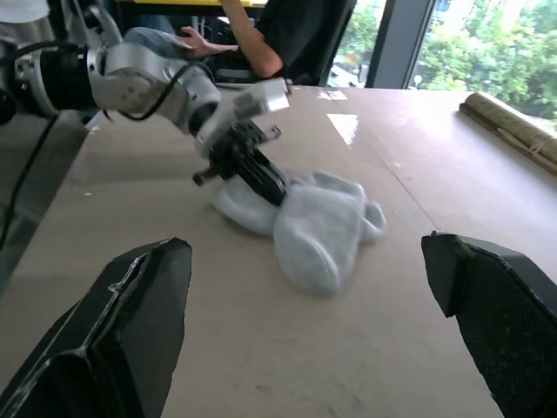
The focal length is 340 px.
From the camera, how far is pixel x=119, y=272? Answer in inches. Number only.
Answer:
3
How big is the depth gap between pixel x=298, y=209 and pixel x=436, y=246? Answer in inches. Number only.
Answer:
9
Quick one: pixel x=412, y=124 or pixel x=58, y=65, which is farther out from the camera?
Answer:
pixel x=412, y=124
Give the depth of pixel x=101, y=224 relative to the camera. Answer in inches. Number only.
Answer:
12
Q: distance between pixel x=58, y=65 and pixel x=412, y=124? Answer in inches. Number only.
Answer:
20
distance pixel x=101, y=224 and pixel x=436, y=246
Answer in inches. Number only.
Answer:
12
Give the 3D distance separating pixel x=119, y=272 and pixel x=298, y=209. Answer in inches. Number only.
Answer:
10
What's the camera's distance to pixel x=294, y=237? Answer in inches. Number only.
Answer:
12
